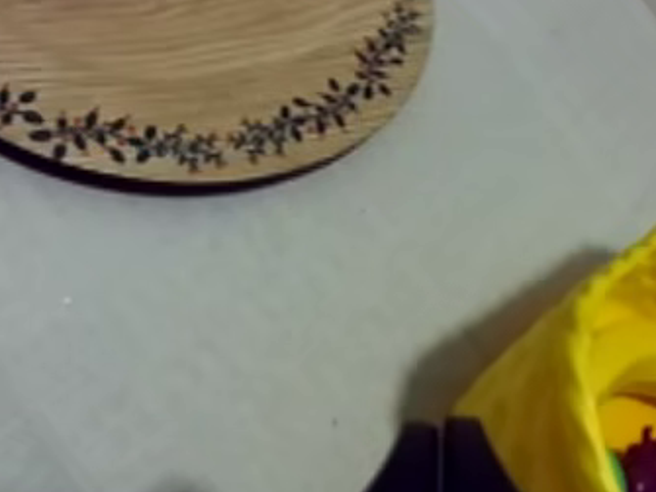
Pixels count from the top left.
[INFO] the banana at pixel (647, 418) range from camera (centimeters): 35.9
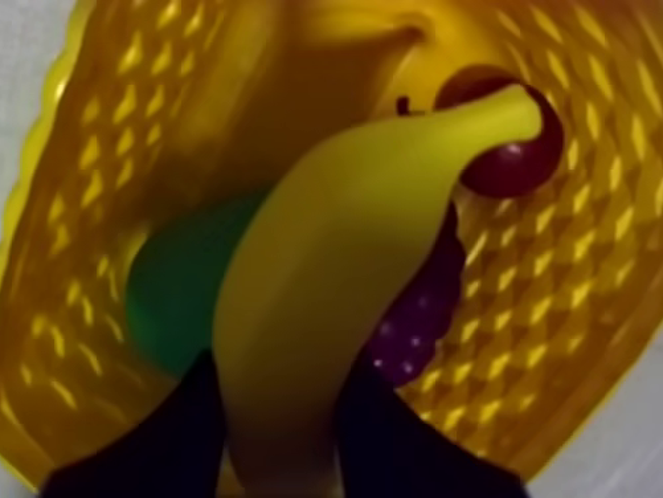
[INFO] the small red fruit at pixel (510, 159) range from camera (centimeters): 17.5
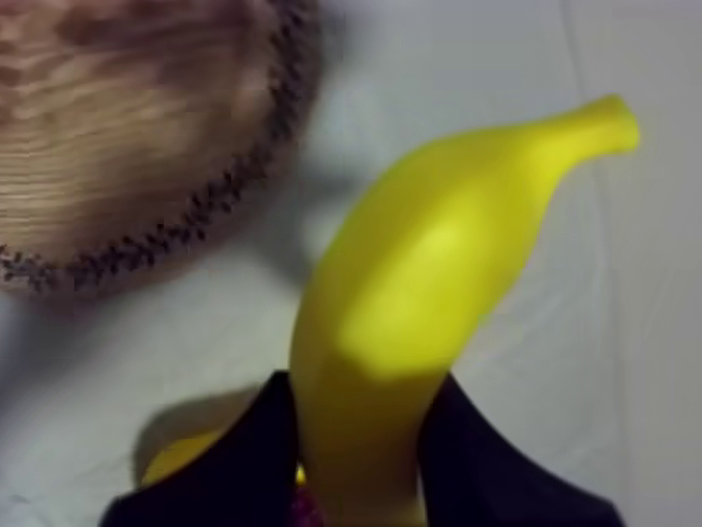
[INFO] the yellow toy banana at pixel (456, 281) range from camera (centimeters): 9.1
